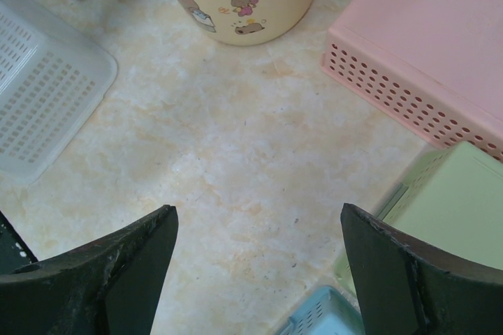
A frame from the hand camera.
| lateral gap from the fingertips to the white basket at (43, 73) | Left 31 centimetres. |
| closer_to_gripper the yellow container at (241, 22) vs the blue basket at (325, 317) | The blue basket. |
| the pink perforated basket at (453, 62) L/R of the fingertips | Right. |
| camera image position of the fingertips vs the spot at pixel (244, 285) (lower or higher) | Higher. |
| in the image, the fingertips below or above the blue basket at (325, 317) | Above. |
